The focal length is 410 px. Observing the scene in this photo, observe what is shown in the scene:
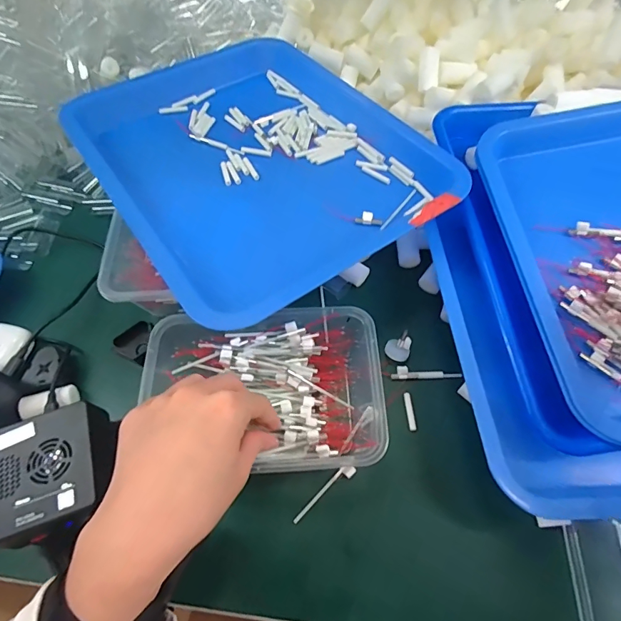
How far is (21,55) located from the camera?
46.9 centimetres

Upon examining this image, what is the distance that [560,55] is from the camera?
0.422m

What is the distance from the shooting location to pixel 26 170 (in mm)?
458

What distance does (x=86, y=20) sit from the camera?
49.1cm

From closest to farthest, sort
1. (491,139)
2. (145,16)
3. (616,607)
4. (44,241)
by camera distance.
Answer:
(616,607)
(491,139)
(44,241)
(145,16)

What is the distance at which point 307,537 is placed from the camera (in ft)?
0.972

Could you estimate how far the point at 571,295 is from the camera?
322 mm

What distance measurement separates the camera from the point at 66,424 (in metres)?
0.294

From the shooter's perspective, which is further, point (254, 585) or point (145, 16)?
point (145, 16)

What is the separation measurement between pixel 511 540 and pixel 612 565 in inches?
2.53

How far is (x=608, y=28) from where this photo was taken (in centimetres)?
41.7

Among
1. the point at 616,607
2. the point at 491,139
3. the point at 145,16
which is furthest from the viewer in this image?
the point at 145,16

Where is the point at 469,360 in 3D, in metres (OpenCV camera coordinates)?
(0.118, 0.037, 0.304)

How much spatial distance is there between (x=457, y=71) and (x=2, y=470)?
533 millimetres

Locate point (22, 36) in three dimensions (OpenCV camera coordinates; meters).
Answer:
(-0.339, -0.322, 0.483)

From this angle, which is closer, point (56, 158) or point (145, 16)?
point (56, 158)

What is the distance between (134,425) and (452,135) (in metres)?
0.374

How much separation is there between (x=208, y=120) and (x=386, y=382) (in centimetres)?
32.7

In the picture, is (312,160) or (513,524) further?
(312,160)

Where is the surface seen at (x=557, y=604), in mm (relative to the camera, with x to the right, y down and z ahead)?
(164, 196, 273)

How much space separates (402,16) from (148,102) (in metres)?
0.291

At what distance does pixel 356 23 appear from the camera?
46.2cm

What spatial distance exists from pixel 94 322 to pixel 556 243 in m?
0.426
